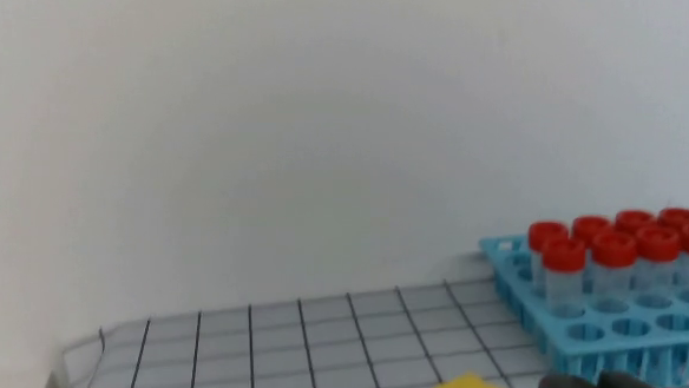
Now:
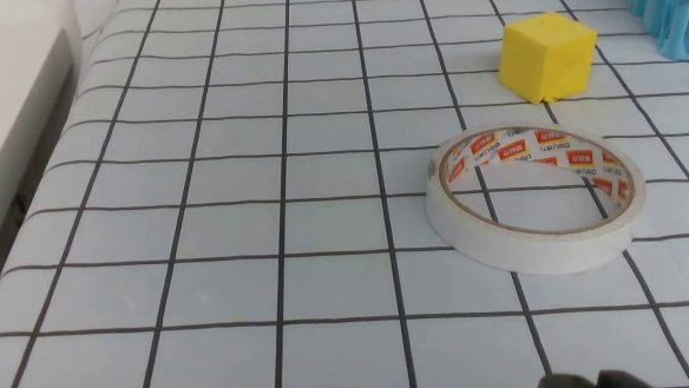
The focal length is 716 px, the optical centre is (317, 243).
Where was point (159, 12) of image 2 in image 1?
[141, 368]
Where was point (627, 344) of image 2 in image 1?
out of view
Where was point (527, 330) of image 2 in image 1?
out of view
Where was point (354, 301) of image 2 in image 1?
out of view
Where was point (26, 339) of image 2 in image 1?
out of view
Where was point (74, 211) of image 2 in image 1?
out of view
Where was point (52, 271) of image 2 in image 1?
out of view
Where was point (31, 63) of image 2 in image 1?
out of view
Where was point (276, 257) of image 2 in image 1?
out of view
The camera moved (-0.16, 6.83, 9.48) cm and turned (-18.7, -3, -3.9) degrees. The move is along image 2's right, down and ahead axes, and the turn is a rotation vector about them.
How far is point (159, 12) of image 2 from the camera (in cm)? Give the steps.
Same point in image 1: (141, 368)
Lens distortion: small
With the camera's turn undone = (141, 368) rotated by (18.7, 3, 3.9) degrees = (181, 121)
Shift in y = 121 − 12 = 109 px
Pixels from centre = 121 − 243 = -122 px
Depth = (focal length × move down − pixels from centre × move ahead) ÷ shift = (716 × 6.83 − (-122) × 9.48) ÷ 109 = (4890.28 − (-1156.56)) ÷ 109 = 6046.84 ÷ 109 = 55.5 cm
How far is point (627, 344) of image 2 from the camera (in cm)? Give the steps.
Same point in image 1: out of view, so can't triangulate
Depth by eye ≈ 27.7 cm
